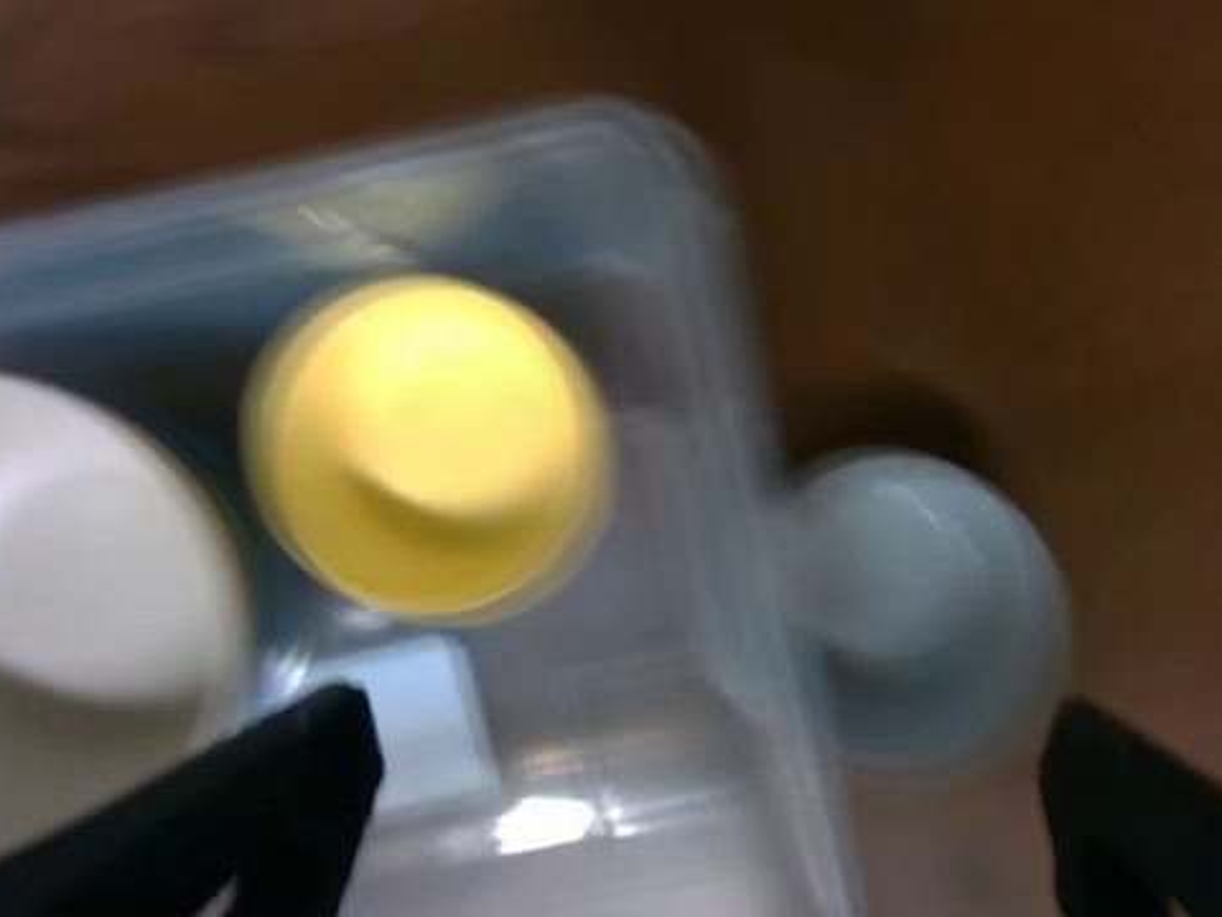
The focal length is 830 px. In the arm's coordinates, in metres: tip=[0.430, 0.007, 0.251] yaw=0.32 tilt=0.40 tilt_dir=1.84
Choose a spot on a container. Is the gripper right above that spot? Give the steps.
Container: pixel (612, 788)
Where the gripper would land: (687, 522)
Offset right in the image ≈ -0.032 m
Offset up in the image ≈ -0.118 m
Image right, in the arm's axes = (cos(yaw), sin(yaw)) = (cos(0.32), sin(0.32)) = (0.949, 0.315)
Image up, in the arm's axes = (-sin(yaw), cos(yaw)) = (-0.315, 0.949)
Move = offset right * image right + offset up * image up = -0.032 * (0.949, 0.315) + (-0.118) * (-0.315, 0.949) = (0.007, -0.122) m
Target = tip + move = (0.430, 0.007) + (0.007, -0.122) = (0.437, -0.115) m
Length of the move = sqrt(0.007^2 + (-0.122)^2) = 0.122 m
Lined up (within 0.02 m)? 0.122 >= 0.02, so no
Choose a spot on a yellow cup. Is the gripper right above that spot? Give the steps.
Yellow cup: pixel (426, 429)
Where the gripper would land: (687, 522)
Offset right in the image ≈ -0.100 m
Offset up in the image ≈ 0.038 m
Image right, in the arm's axes = (cos(yaw), sin(yaw)) = (cos(0.32), sin(0.32)) = (0.949, 0.315)
Image up, in the arm's axes = (-sin(yaw), cos(yaw)) = (-0.315, 0.949)
Move = offset right * image right + offset up * image up = -0.100 * (0.949, 0.315) + 0.038 * (-0.315, 0.949) = (-0.107, 0.005) m
Target = tip + move = (0.430, 0.007) + (-0.107, 0.005) = (0.323, 0.012) m
Length of the move = sqrt((-0.107)^2 + 0.005^2) = 0.107 m
Lined up (within 0.02 m)? 0.107 >= 0.02, so no
